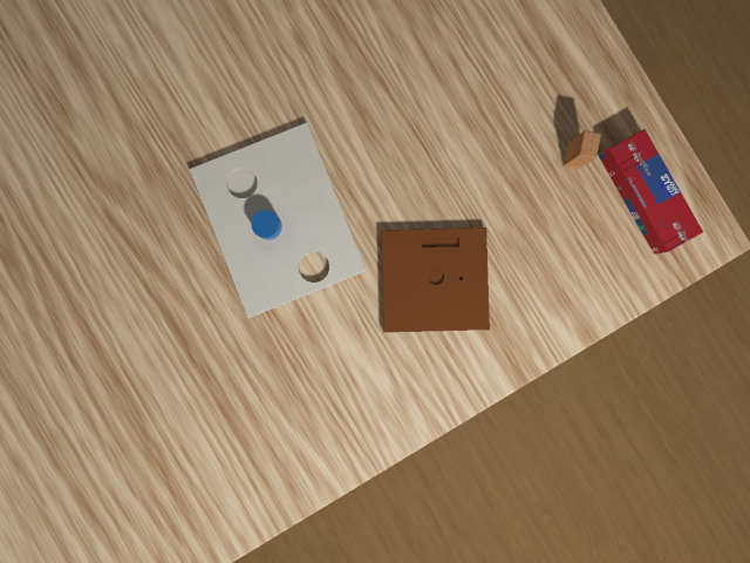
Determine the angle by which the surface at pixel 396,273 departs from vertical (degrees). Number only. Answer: 90
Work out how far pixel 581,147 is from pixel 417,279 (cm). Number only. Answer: 22
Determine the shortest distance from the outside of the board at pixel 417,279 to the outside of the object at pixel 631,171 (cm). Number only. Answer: 15
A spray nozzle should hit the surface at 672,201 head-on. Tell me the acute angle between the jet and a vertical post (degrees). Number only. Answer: 0
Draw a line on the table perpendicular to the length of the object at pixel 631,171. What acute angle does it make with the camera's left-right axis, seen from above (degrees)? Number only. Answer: 34
